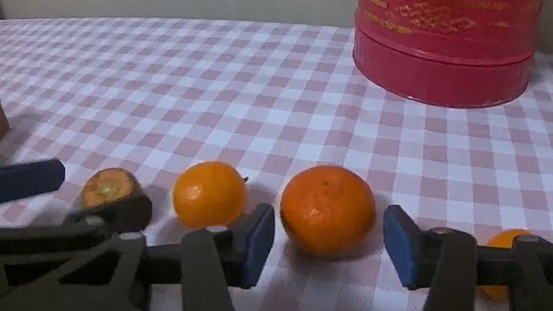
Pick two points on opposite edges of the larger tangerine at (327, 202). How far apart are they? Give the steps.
Actual span ≈ 3.9 cm
Edges: (327, 164), (327, 257)
Apparent span = 257 − 164 = 93 px
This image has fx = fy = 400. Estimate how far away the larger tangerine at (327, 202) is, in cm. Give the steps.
Depth = focal length × actual span / apparent span = 400 × 3.9 / 93 = 16.8 cm
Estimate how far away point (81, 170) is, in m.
0.214
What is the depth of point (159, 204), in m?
0.195
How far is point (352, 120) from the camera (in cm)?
25.7
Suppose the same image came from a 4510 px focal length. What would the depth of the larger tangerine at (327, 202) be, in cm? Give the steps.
Depth = focal length × actual span / apparent span = 4510 × 3.9 / 93 = 189.1 cm
